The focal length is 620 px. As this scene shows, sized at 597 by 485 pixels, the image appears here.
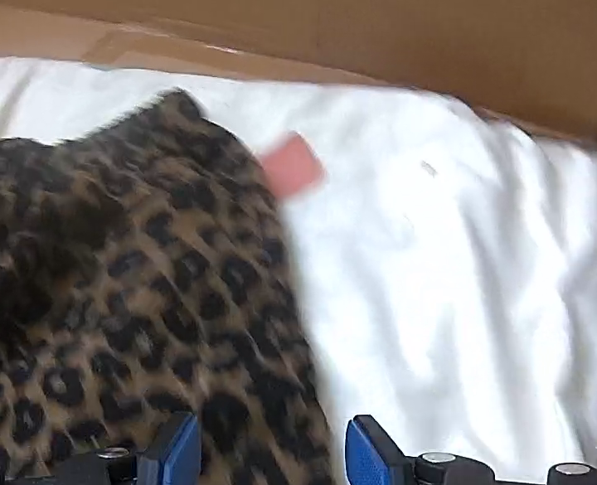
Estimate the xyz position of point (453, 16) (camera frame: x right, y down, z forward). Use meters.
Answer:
(0.105, -0.154, 0.391)

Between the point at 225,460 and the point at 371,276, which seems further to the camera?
the point at 371,276

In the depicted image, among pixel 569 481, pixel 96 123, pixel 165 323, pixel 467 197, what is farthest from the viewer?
pixel 96 123

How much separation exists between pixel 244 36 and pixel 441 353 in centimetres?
33.0

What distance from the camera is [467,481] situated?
3.40 inches

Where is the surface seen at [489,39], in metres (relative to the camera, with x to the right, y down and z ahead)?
(0.129, -0.139, 0.389)

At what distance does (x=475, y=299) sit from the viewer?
0.982ft

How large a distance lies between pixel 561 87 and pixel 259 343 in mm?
267

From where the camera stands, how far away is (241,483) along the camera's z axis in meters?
0.24

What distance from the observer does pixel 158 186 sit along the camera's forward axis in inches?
13.79

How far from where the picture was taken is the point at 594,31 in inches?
13.41

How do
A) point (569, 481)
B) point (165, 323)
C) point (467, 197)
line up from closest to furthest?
point (569, 481) → point (165, 323) → point (467, 197)

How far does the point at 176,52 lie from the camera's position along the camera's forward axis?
0.51 meters

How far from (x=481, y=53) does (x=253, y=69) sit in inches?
7.15

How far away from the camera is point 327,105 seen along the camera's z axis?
0.41 meters

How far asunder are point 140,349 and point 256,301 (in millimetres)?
61

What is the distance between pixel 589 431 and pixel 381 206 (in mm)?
169

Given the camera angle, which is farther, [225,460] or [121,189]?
[121,189]

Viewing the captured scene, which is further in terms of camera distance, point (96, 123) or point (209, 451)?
point (96, 123)

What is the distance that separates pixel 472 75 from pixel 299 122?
0.423 ft

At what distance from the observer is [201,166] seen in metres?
0.36

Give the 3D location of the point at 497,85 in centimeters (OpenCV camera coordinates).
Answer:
(14.0, -11.2, 41.1)

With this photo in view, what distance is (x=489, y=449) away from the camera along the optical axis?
0.823 feet
